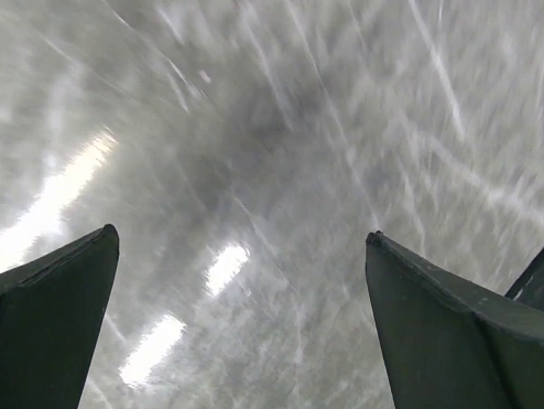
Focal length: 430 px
Which one is farther, camera-wise: point (404, 79) or point (72, 6)?
Answer: Point (404, 79).
Which is further off, point (63, 281) or point (296, 144)?
Answer: Point (296, 144).
When you look at this picture and think about how far things are from the camera, which would you say is nearer, point (485, 297) or point (406, 174)?
Answer: Point (485, 297).
